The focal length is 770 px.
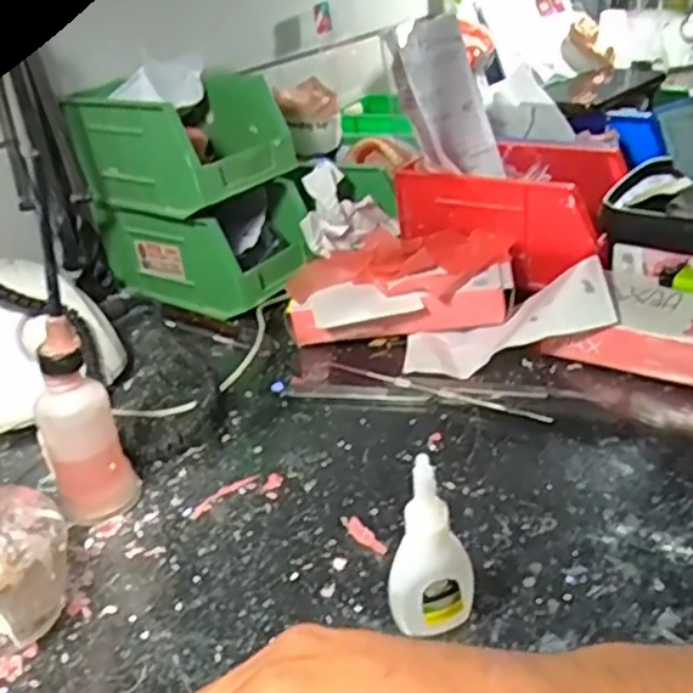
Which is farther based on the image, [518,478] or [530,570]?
[518,478]

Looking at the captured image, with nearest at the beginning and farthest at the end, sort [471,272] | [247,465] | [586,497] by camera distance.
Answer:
[586,497]
[247,465]
[471,272]

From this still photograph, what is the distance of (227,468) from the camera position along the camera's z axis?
0.45 meters

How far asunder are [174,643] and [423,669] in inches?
6.85

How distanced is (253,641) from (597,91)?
0.77 metres

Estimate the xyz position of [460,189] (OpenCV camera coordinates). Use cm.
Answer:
(8.8, -12.2, 59.8)

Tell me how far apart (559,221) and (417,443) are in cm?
22.0

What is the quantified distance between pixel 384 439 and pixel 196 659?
0.17 m

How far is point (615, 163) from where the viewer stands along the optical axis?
611mm

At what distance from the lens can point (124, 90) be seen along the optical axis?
2.168 feet

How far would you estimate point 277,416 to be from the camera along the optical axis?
0.49 m

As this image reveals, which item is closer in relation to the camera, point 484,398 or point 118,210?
point 484,398

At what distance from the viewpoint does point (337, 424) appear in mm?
476

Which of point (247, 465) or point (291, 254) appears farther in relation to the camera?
point (291, 254)

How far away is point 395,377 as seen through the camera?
1.637 ft

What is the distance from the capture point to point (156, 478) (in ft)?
1.48

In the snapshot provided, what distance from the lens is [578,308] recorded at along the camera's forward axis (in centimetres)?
49.2

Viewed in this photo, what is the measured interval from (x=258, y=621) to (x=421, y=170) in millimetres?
402

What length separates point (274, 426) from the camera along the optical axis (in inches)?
19.09

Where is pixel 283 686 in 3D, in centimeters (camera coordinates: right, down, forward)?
(-1.6, 8.6, 19.7)

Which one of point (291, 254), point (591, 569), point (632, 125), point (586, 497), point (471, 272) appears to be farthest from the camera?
point (632, 125)

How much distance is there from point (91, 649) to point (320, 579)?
0.349ft

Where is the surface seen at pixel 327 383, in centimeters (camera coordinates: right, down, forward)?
(-1.3, 2.5, 51.5)
